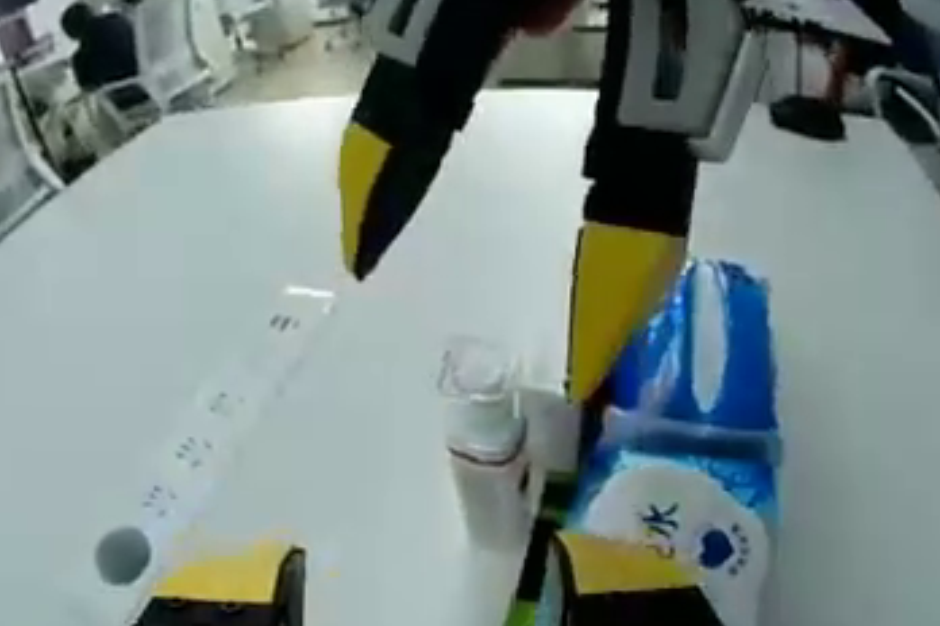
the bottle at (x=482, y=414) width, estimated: 29 mm
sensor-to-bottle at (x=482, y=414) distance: 203 mm
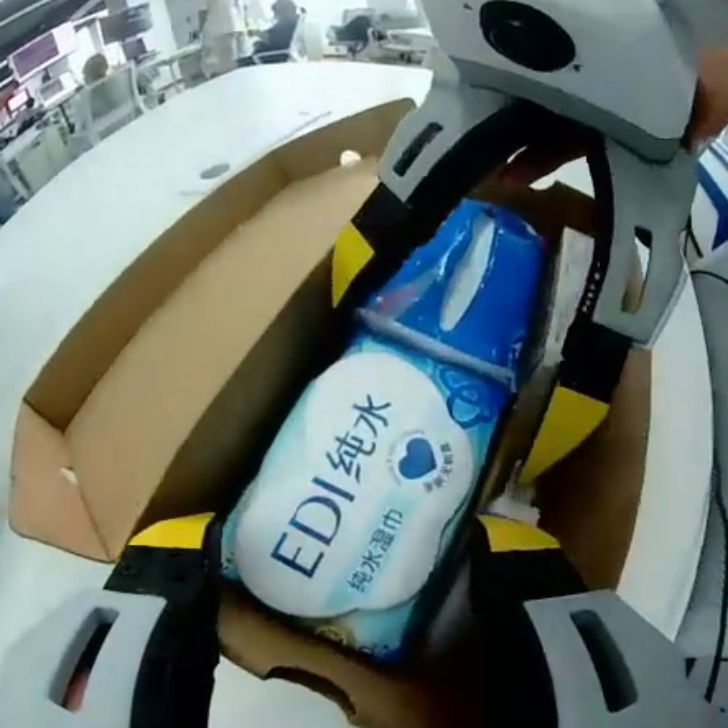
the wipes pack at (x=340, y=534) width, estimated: 76 mm
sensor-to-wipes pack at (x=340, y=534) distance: 117 mm
